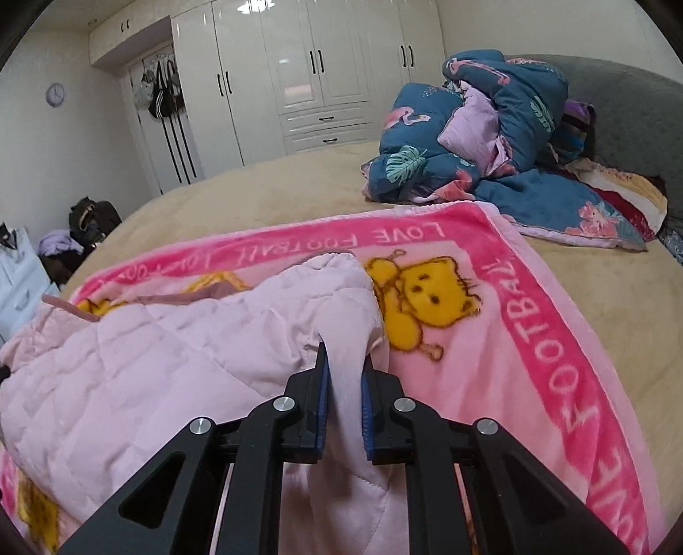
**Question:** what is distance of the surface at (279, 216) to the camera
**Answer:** roughly 667 mm

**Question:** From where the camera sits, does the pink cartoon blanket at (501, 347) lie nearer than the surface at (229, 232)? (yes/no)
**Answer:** yes

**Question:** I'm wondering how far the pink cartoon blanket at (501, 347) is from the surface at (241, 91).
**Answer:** roughly 2502 mm

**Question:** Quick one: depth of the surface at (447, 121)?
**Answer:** roughly 608 mm

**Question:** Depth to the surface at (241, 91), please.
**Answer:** roughly 1806 mm

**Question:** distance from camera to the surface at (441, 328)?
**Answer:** roughly 291 mm

